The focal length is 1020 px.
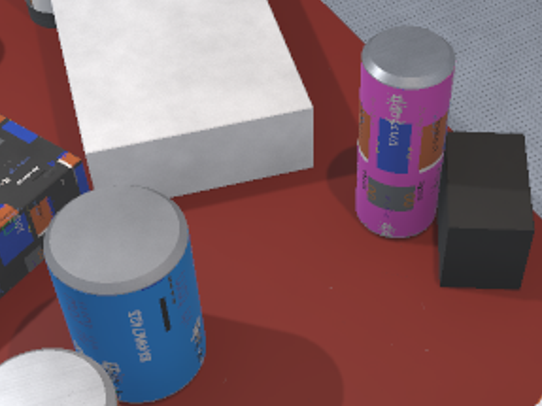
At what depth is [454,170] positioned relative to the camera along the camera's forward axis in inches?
24.46

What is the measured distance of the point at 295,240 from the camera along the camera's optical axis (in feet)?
2.181

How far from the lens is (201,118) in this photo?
66.4cm

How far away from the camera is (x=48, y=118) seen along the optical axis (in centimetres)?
75.2

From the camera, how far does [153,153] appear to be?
662mm

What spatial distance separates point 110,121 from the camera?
66.5cm

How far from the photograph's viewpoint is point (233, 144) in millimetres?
673

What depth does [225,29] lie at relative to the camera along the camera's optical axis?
2.374 ft

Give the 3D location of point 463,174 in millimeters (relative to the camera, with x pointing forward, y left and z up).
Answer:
(619, -117, 17)

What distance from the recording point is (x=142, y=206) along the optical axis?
0.540m
